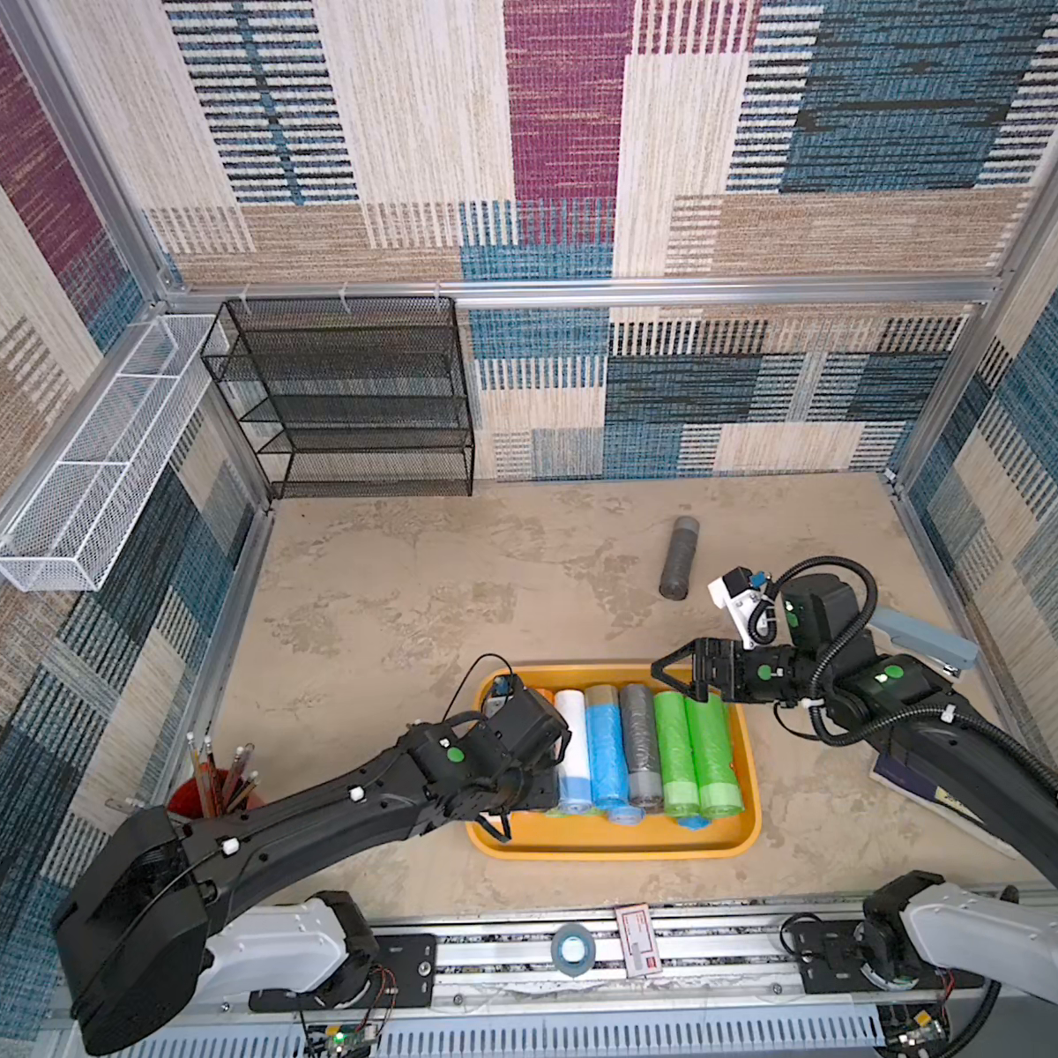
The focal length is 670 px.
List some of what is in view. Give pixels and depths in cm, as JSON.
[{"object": "green roll beside white", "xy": [679, 779], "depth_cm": 80.7}, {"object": "tape roll on rail", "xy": [573, 968], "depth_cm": 74.5}]
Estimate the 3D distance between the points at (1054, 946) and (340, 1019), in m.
0.68
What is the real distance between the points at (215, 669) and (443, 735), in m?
0.62
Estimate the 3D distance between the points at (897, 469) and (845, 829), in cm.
69.4
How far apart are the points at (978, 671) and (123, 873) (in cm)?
111.5
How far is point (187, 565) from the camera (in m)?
1.02
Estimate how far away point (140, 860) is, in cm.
42.6
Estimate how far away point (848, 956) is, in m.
0.75
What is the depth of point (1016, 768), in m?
0.50
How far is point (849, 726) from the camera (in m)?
0.59
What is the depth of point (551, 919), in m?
0.81
